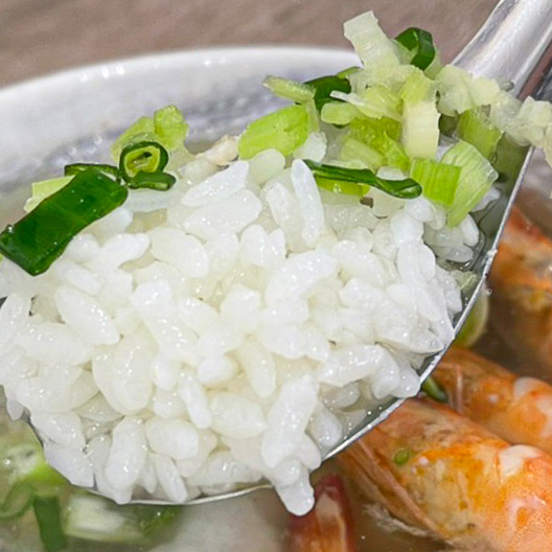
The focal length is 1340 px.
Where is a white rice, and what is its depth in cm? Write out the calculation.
Location: (226, 327)
Edge pixels: (8, 398), (473, 244)
Span in pixels = sqrt((473 - 8)**2 + (398 - 244)**2) = 490 px
True span ~ 6.1 cm
Distance = focal length * true span / span in pixels = 1340 * 6.1 / 490 = 16.7 cm
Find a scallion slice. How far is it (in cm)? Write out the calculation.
Location: (60, 221)
Edge pixels: (8, 258), (115, 180)
Span in pixels = sqrt((115 - 8)**2 + (258 - 180)**2) = 132 px
True span ~ 1.6 cm
Distance = focal length * true span / span in pixels = 1340 * 1.6 / 132 = 16.2 cm
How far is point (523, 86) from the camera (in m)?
0.199
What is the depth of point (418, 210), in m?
0.174
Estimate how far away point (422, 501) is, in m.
0.196
